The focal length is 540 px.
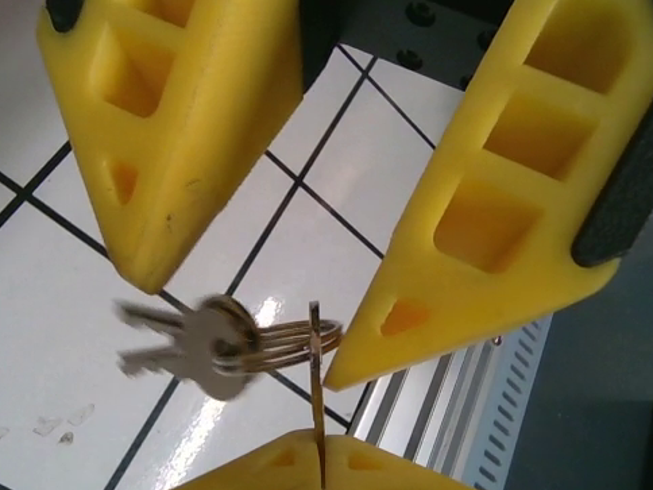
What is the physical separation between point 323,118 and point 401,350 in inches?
10.71

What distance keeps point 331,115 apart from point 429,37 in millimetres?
217

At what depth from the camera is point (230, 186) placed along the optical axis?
98 millimetres

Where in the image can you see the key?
(316, 378)

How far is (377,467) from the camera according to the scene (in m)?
0.08

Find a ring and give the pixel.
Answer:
(288, 336)

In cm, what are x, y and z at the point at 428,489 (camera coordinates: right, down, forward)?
(1.4, 3.3, 7.1)

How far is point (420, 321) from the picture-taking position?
69 millimetres

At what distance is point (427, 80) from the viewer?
390 mm

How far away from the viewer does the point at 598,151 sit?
6.5 centimetres

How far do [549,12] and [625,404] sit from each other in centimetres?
48.3

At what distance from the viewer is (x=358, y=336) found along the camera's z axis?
0.231 ft

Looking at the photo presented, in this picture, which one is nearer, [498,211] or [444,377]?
[498,211]

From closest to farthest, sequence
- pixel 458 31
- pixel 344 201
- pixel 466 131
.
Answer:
pixel 466 131 → pixel 458 31 → pixel 344 201

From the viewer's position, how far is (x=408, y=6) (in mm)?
111

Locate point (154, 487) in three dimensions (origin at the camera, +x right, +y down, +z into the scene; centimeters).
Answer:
(-7.5, 10.6, 22.6)

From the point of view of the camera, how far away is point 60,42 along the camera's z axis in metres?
0.07

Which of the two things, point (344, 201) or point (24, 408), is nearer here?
point (24, 408)

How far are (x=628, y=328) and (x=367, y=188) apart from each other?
1.010ft
